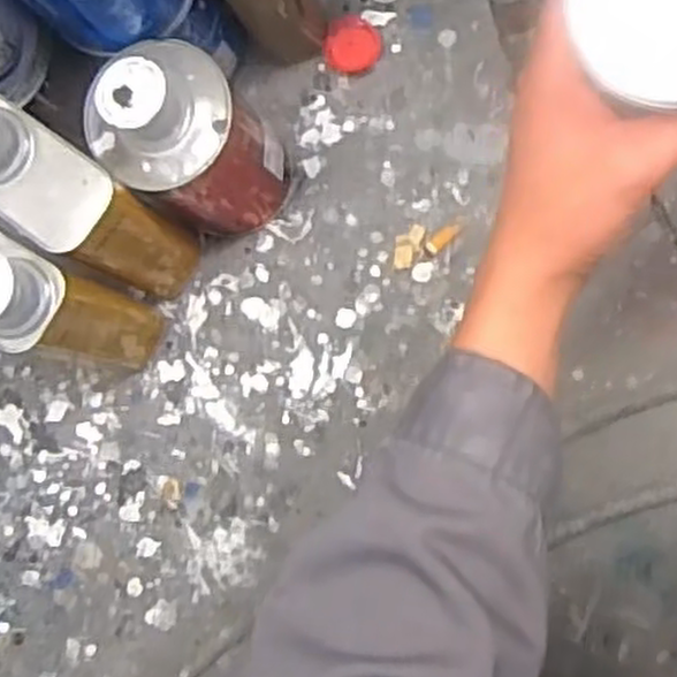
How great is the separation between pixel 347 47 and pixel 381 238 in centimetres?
15.8

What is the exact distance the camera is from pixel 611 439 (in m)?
0.651

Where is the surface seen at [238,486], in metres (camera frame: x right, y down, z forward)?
(-0.079, 0.120, 0.721)

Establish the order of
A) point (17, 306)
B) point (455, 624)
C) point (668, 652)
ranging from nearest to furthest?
point (455, 624) < point (17, 306) < point (668, 652)

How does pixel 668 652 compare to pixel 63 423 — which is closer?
pixel 668 652

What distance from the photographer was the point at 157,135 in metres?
0.593

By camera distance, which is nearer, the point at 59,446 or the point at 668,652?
the point at 668,652

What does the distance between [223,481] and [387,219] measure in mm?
249

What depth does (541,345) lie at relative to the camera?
37.9cm

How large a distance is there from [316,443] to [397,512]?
14.15 inches

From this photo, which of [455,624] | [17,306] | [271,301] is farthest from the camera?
[271,301]

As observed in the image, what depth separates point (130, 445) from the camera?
0.740m

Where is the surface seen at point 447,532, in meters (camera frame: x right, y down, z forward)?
(0.044, 0.077, 0.349)

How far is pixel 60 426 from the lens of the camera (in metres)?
0.753

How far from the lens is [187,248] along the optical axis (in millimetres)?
742

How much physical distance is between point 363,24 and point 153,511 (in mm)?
429

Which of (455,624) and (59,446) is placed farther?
(59,446)

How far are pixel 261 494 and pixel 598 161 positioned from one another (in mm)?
447

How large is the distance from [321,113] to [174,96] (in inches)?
6.84

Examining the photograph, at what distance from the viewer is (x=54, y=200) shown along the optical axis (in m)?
0.579

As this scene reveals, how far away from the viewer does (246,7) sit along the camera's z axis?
0.630 m

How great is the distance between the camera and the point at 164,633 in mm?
718

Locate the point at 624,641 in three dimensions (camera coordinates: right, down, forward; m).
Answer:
(0.216, 0.229, 0.647)
